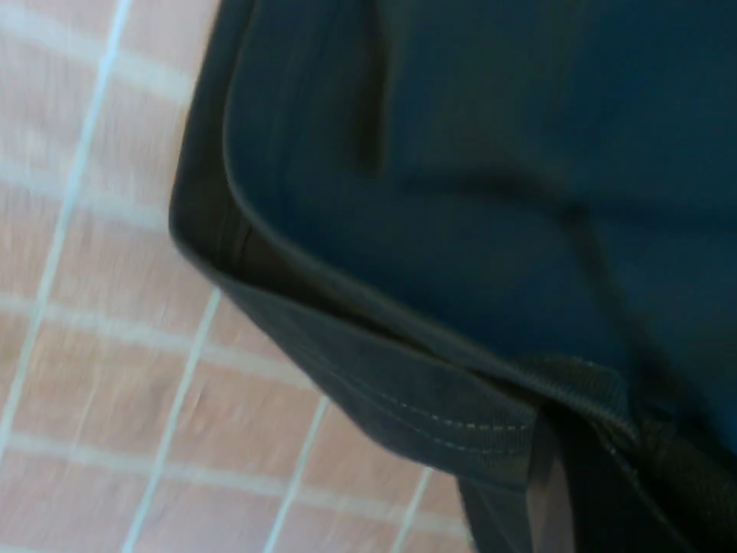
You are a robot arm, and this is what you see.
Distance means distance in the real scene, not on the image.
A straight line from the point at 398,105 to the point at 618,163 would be 2.7 inches long.
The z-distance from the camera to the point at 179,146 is 7.9 inches.
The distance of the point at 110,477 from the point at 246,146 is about 4.5 inches.
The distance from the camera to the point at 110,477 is 8.6 inches.
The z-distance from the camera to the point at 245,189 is 7.7 inches.
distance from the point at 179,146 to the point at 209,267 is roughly 1.4 inches
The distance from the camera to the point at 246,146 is 7.7 inches.
